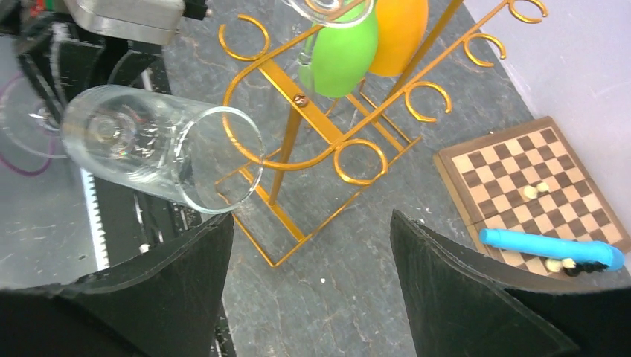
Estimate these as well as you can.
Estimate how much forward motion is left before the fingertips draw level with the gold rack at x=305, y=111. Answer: Looking down the gripper's axis, the fingertips are behind the gold rack at x=305, y=111 by 8.8 centimetres.
